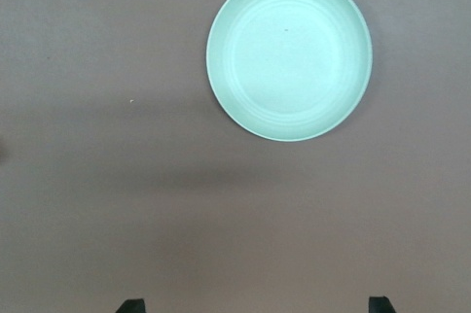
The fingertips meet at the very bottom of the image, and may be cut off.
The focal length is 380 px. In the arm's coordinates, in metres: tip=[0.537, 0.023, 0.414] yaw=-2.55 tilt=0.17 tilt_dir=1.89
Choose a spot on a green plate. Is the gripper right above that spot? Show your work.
Green plate: at (290, 58)
Spot straight below the gripper: (284, 132)
Gap right in the image ≈ 0.008 m
Gap up in the image ≈ 0.104 m
Image right, in the arm's axes = (cos(yaw), sin(yaw)) = (cos(-2.55), sin(-2.55)) = (-0.830, -0.558)
Image up, in the arm's axes = (-sin(yaw), cos(yaw)) = (0.558, -0.830)
Move = gap right × image right + gap up × image up = 0.008 × (-0.830, -0.558) + 0.104 × (0.558, -0.830) = (0.051, -0.091) m
Goal = tip + move = (0.537, 0.023) + (0.051, -0.091) = (0.588, -0.068) m
Distance to move = √(0.051² + (-0.091)²) = 0.104 m
Lined up (within 0.02 m)? 0.104 ≥ 0.02, so no
